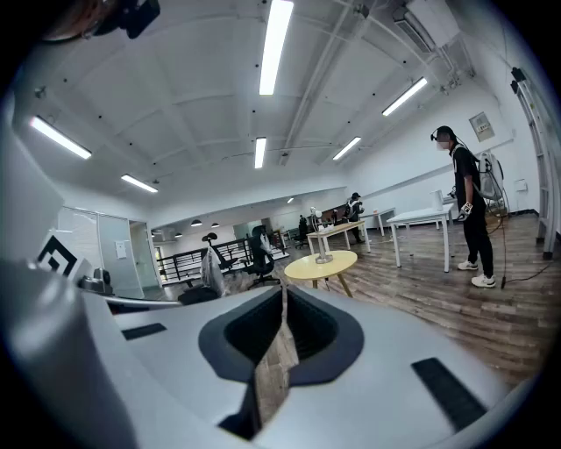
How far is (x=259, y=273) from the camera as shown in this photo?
230.2cm

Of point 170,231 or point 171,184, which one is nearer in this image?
point 171,184

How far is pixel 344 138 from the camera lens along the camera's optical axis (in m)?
3.76

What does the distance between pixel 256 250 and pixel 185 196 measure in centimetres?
366.6

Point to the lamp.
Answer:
(322,242)

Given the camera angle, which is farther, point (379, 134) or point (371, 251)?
point (379, 134)

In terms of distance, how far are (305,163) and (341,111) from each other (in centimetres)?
259.9

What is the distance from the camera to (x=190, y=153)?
3159mm

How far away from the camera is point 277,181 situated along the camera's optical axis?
4.82 meters

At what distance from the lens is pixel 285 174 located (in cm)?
491.2

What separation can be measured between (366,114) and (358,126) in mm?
530

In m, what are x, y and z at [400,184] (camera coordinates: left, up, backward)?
(-3.749, 1.160, -3.302)

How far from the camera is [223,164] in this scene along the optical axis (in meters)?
4.30

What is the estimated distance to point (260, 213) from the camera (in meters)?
5.91

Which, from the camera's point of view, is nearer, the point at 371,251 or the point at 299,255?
the point at 371,251

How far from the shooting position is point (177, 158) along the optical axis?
127.00 inches

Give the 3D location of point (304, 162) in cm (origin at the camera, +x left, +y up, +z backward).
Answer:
(-93.2, 239.5, -512.8)

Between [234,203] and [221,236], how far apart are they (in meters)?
2.07
